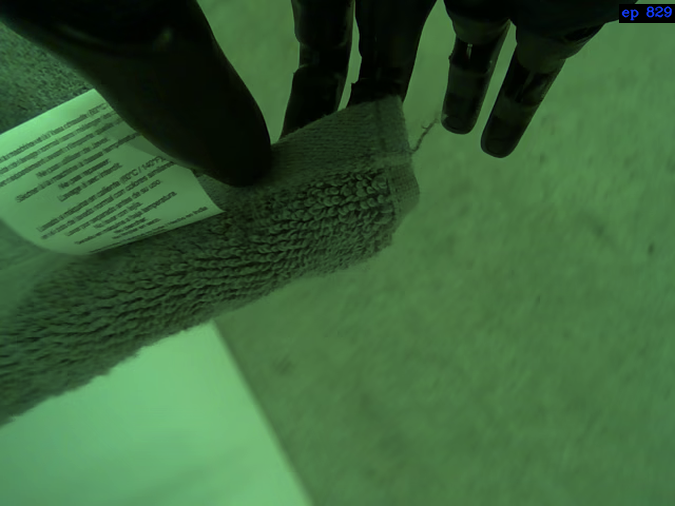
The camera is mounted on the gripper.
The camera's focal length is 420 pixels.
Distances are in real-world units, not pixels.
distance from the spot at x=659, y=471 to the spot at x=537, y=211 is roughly 35.0 centimeters
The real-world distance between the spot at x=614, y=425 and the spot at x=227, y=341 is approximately 57.1 centimeters.
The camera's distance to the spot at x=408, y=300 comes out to 62.3 centimeters.
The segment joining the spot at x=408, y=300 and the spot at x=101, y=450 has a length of 42.5 centimeters.
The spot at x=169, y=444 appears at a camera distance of 49.3 centimeters.
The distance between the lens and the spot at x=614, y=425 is 51.8 centimeters.
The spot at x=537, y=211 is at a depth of 58.6 centimeters.
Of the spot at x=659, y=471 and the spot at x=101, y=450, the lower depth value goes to the spot at x=101, y=450.
